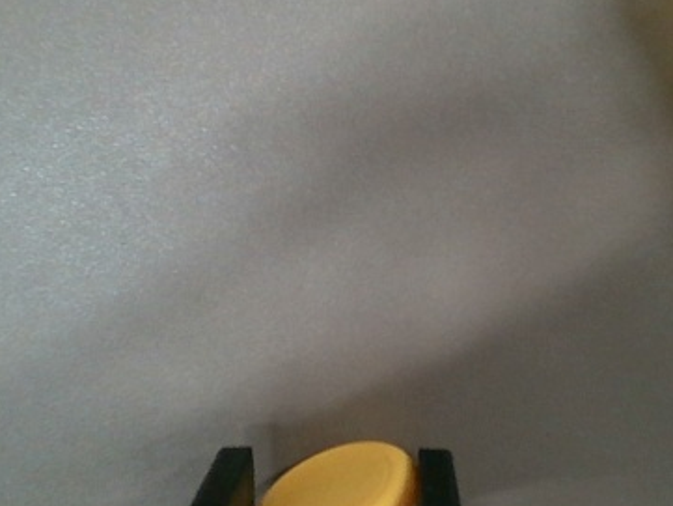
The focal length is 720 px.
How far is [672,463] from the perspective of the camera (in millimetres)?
166

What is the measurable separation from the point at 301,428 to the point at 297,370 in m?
0.014

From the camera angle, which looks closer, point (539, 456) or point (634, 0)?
point (634, 0)

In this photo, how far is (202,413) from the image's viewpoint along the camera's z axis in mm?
172

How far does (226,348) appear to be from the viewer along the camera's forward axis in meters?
0.169

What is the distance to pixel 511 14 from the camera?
0.495ft

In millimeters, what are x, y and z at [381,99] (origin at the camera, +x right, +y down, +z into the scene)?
(10, -33, 157)

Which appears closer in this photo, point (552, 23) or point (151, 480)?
point (552, 23)

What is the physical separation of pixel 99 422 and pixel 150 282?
1.43 inches

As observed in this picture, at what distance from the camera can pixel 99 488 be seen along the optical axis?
177mm

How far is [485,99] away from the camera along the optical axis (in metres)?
0.155

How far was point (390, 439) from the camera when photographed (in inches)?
6.71

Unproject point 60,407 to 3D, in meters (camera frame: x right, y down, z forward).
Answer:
(-0.064, 0.036, 0.175)

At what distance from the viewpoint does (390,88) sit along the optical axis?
6.15 inches

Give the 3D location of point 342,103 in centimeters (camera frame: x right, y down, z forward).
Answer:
(0.1, -3.3, 15.8)

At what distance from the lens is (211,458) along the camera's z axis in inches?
6.86

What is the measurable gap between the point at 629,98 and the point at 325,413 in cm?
9.9

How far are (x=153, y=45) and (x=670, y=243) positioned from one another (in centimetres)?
12.2

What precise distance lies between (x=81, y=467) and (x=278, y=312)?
0.201ft

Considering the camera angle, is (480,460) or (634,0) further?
(480,460)

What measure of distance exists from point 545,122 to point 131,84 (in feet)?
0.299
